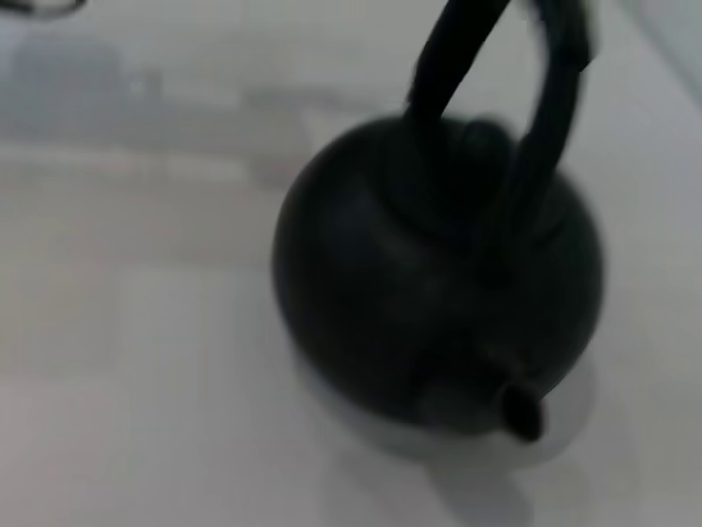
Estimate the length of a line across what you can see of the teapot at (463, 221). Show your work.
True span ≈ 12.6 cm
Edge pixels: (278, 221), (593, 221)
Apparent span = 593 - 278 = 315 px
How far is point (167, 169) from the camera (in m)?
0.401
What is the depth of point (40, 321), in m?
0.319
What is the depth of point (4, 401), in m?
0.291
